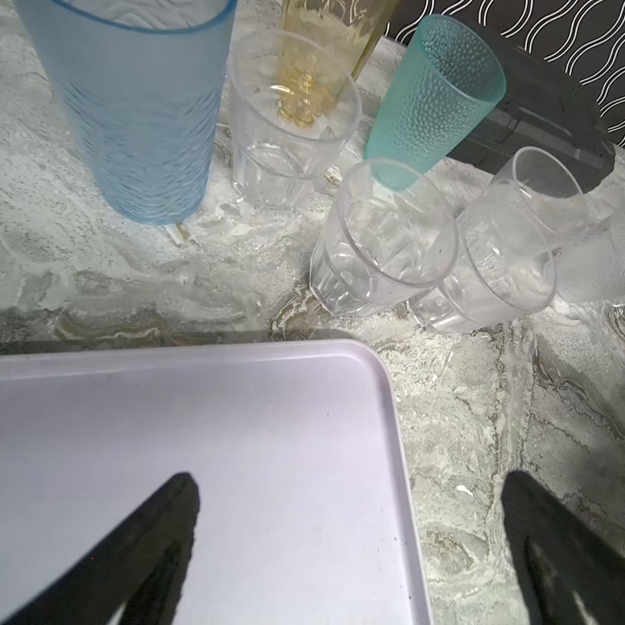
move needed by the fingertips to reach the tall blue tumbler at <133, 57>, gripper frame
8.1 cm to the left; 10.3 cm up; 9.0 cm forward

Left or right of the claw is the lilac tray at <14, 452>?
Left

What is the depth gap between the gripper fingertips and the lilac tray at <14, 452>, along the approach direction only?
5.9 cm

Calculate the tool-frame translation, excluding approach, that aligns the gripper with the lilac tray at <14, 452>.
16.7 cm to the left; 5.5 cm down

